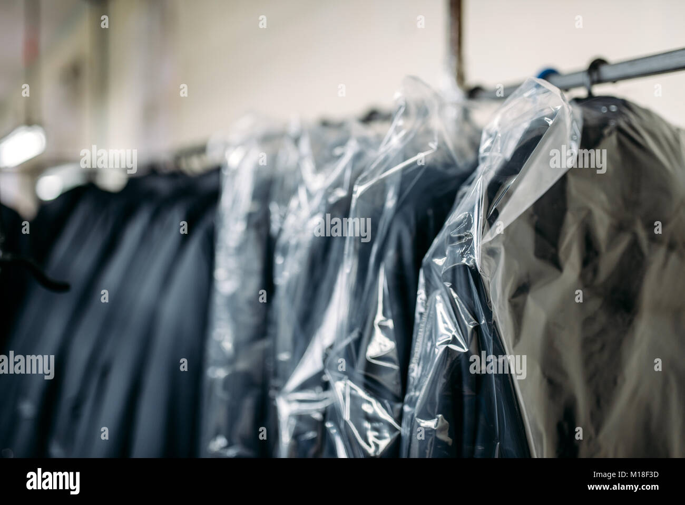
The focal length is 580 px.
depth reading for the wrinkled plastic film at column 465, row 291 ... 32.1 inches
